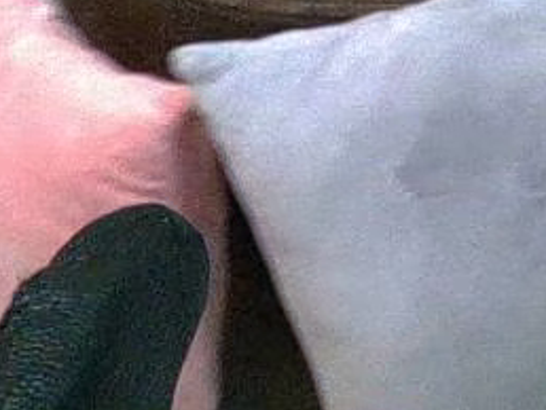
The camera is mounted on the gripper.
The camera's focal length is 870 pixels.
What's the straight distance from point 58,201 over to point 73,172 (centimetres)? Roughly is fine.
~2 cm
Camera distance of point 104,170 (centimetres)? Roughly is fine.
The camera is 45 cm from point 104,170.
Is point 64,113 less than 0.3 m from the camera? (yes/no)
no
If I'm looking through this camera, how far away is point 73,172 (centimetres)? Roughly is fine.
Approximately 46 cm.
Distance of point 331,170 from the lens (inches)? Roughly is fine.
14 in from the camera.
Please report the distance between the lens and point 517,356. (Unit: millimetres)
Depth: 327 mm.
